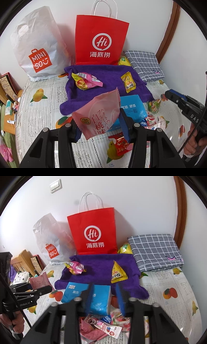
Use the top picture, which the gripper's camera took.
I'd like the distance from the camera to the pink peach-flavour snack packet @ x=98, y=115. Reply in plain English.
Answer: The z-distance from the camera to the pink peach-flavour snack packet @ x=98, y=115 is 0.084 m.
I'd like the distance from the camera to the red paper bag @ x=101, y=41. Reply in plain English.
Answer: The z-distance from the camera to the red paper bag @ x=101, y=41 is 0.292 m.
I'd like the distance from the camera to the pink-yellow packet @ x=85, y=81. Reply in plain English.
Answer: The z-distance from the camera to the pink-yellow packet @ x=85, y=81 is 0.266 m.
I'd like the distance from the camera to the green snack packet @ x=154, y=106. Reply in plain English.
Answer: The z-distance from the camera to the green snack packet @ x=154, y=106 is 0.265 m.
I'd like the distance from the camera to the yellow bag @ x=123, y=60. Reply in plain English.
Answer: The z-distance from the camera to the yellow bag @ x=123, y=60 is 0.433 m.
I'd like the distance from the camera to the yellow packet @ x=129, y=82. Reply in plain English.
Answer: The z-distance from the camera to the yellow packet @ x=129, y=82 is 0.326 m.
